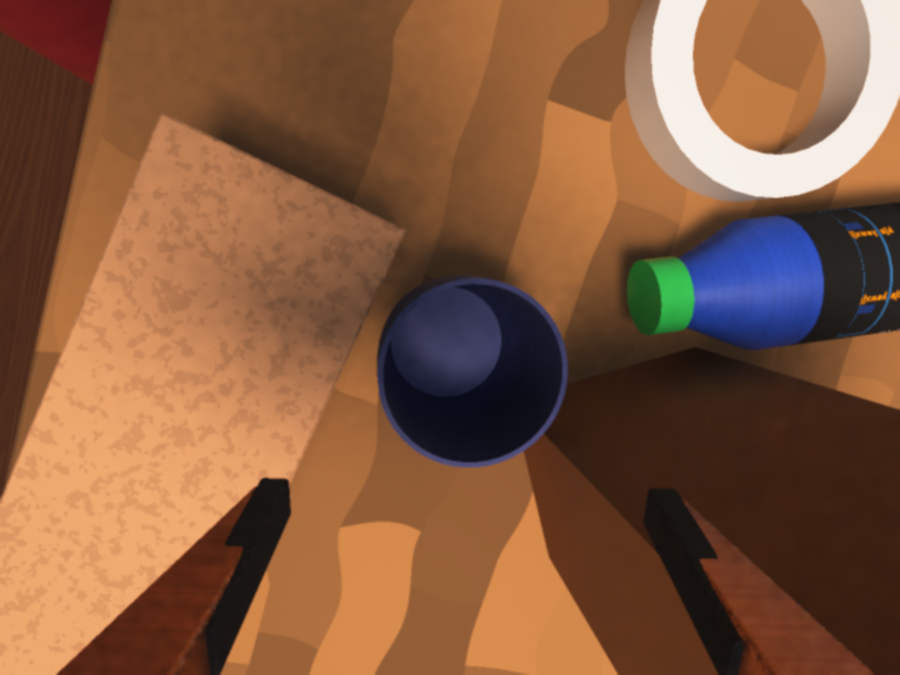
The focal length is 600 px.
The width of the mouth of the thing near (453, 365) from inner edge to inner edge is 57 millimetres.
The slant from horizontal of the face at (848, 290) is 6 degrees.
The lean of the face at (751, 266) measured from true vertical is 54 degrees.
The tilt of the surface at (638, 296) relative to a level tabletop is 90 degrees.
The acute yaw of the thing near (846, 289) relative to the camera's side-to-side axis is 6 degrees.
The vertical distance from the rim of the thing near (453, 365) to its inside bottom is 65 millimetres.
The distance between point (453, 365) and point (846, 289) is 151 millimetres.
